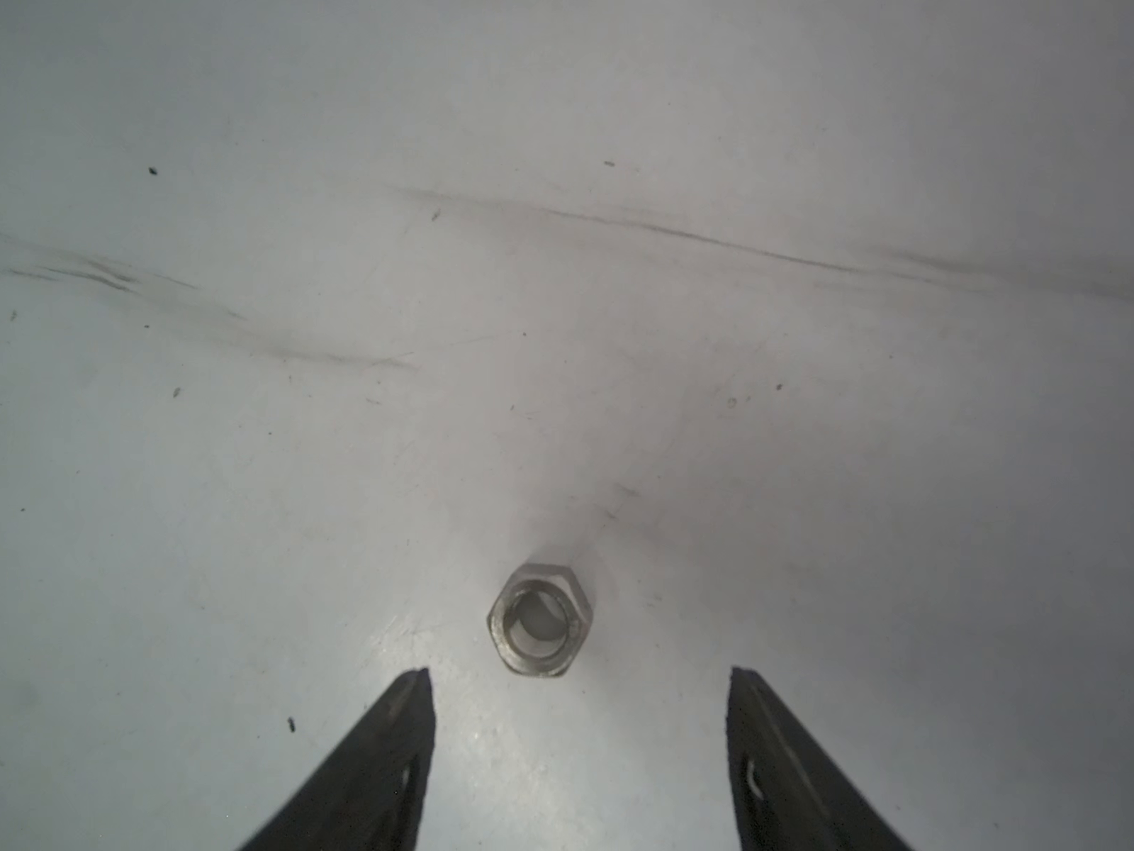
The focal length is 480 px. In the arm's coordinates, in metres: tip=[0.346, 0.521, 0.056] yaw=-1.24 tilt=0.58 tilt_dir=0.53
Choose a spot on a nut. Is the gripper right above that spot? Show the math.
Nut: at (542, 610)
Spot straight below the gripper: (604, 643)
Error right in the picture ≈ -0.016 m
Error up in the picture ≈ 0.009 m
Picture right, in the arm's axes = (cos(yaw), sin(yaw)) = (cos(-1.24), sin(-1.24)) = (0.325, -0.946)
Picture up, in the arm's axes = (-sin(yaw), cos(yaw)) = (0.946, 0.325)
Move = error right × picture right + error up × picture up = -0.016 × (0.325, -0.946) + 0.009 × (0.946, 0.325) = (0.003, 0.018) m
Target = tip + move = (0.346, 0.521) + (0.003, 0.018) = (0.349, 0.539) m
Length of the move = √(0.003² + 0.018²) = 0.018 m
Lined up (within 0.02 m)? 0.018 < 0.02, so yes
